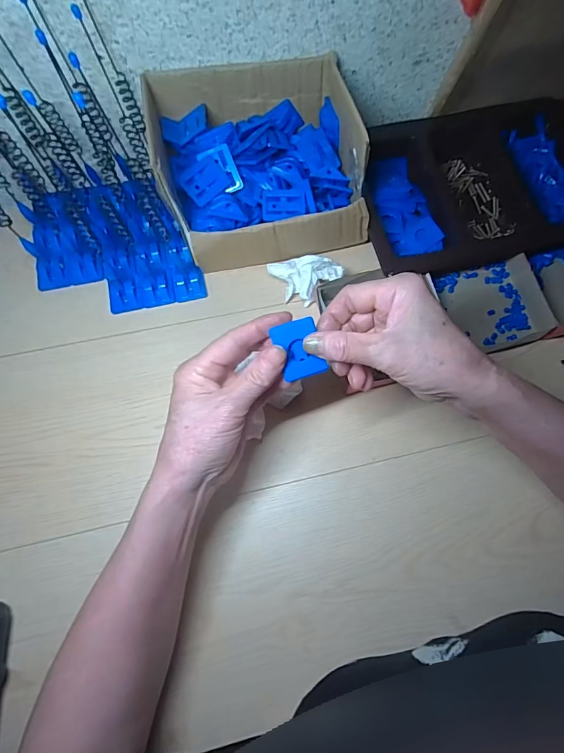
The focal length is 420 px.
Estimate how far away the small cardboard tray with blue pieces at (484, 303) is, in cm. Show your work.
Edges: (427, 277), (557, 324)
True size ≈ 15.5 cm
Size in the image = √((557 - 427)² + (324 - 277)²) = 138 px
Depth = focal length × true size / size in the image = 420 × 15.5 / 138 = 47.2 cm
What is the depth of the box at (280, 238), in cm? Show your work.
Edges: (149, 153), (368, 153)
True size ≈ 23.1 cm
Size in the image = 368 - 149 = 219 px
Depth = focal length × true size / size in the image = 420 × 23.1 / 219 = 44.3 cm
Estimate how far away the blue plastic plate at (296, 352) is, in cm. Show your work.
Edges: (289, 321), (307, 377)
True size ≈ 4.5 cm
Size in the image = √((307 - 289)² + (377 - 321)²) = 59 px
Depth = focal length × true size / size in the image = 420 × 4.5 / 59 = 32.0 cm
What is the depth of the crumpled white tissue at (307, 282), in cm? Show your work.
Edges: (267, 265), (344, 274)
True size ≈ 8.7 cm
Size in the image = √((344 - 267)² + (274 - 265)²) = 78 px
Depth = focal length × true size / size in the image = 420 × 8.7 / 78 = 46.8 cm
